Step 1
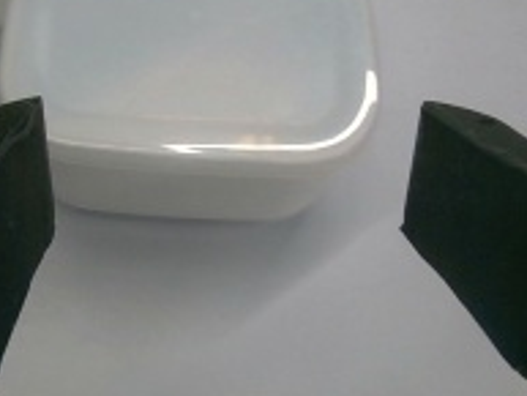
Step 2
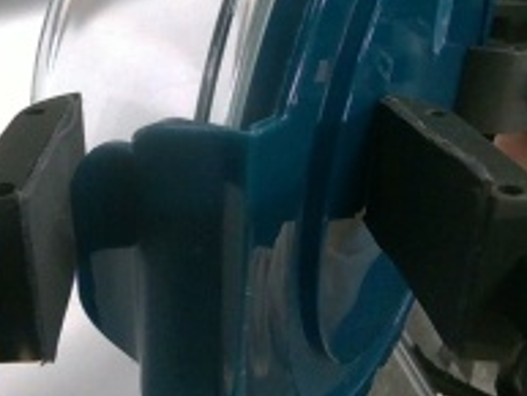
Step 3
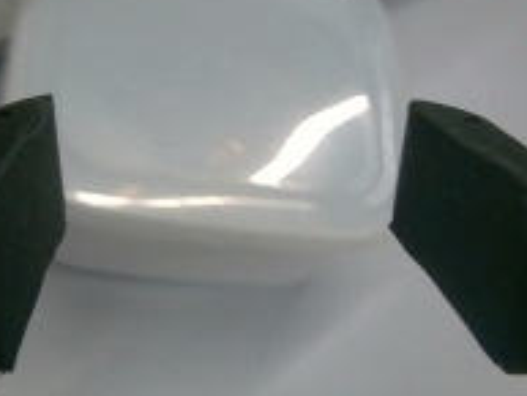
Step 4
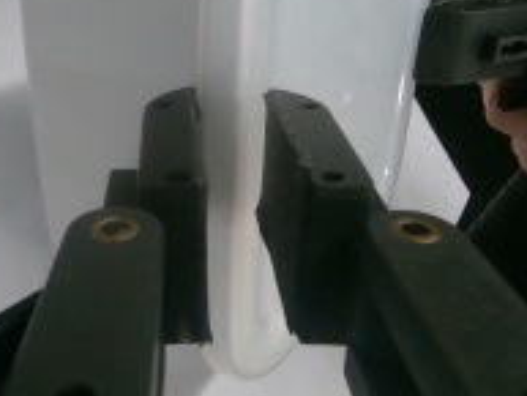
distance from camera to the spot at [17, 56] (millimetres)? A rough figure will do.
roughly 194 mm
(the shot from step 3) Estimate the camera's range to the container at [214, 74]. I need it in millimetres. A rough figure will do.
roughly 175 mm
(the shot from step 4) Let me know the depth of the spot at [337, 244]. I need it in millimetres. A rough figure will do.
roughly 84 mm
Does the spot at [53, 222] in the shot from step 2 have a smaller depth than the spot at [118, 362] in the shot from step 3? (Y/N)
Y
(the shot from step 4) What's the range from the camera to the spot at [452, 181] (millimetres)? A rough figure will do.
roughly 521 mm
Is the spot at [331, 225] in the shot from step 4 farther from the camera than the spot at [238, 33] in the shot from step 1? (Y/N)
N
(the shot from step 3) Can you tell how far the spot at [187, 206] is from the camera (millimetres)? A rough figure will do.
roughly 156 mm
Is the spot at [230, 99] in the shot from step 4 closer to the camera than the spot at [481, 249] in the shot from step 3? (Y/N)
N
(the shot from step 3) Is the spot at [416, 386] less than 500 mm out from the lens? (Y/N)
Y
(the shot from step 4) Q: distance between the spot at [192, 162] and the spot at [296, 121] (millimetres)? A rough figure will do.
roughly 22 mm
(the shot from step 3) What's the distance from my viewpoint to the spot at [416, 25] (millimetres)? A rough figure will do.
roughly 312 mm
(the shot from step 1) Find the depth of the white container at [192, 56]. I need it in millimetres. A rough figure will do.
roughly 188 mm
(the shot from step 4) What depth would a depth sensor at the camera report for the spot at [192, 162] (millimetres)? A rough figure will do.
roughly 87 mm
